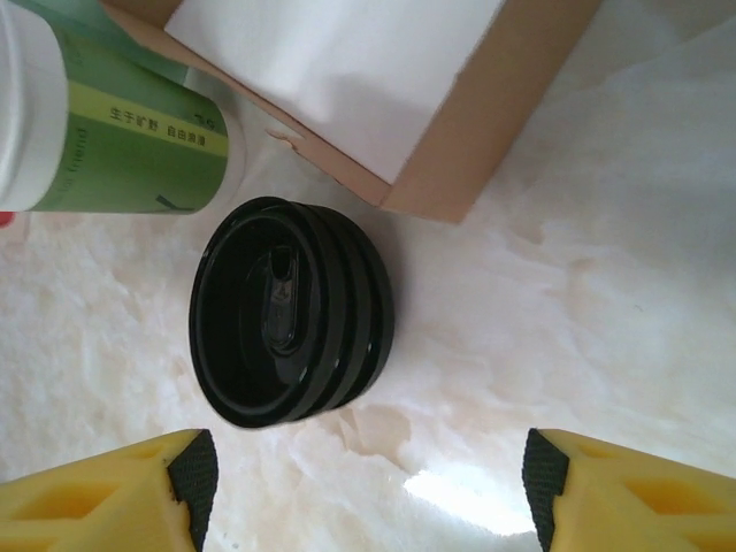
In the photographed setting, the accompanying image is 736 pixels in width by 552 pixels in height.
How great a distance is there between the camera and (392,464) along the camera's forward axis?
0.199 metres

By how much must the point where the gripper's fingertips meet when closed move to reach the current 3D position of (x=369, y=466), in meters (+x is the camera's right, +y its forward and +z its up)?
(0.000, 0.113, -0.049)

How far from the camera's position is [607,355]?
0.496 ft

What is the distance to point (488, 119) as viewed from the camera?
141 millimetres

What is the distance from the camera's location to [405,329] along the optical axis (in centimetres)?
19.5

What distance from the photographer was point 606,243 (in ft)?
0.494

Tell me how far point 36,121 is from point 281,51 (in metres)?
0.108

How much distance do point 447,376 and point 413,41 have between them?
0.133 meters

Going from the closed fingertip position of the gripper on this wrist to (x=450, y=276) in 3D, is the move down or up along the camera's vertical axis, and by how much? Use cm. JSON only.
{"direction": "up", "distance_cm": 3.7}

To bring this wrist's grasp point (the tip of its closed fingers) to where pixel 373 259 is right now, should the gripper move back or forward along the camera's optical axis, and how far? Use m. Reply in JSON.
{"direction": "forward", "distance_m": 0.080}

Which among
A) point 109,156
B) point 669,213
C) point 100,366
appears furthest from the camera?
point 100,366

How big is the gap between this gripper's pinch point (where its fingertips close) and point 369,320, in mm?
75

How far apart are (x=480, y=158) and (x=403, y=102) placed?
4.5cm

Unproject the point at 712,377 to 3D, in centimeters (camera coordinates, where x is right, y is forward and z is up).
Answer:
(10.4, 13.5, -2.9)

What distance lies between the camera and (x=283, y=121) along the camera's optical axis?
0.200 m

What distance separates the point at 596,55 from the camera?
15.1cm

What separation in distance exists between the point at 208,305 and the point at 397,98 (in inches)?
4.72

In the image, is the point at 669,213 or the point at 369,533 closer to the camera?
the point at 669,213

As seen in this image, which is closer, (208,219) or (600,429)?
(600,429)

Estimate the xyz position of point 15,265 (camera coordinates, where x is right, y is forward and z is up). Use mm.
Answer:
(-342, 434, 15)

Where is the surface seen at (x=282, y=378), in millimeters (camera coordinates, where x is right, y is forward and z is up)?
(-36, 187, -41)

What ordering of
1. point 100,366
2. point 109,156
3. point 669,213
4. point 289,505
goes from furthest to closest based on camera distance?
1. point 100,366
2. point 289,505
3. point 109,156
4. point 669,213

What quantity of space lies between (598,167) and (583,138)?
11mm

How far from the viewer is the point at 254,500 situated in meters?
0.250

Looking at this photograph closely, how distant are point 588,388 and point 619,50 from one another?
11.3cm

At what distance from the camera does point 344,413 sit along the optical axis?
21.3 cm
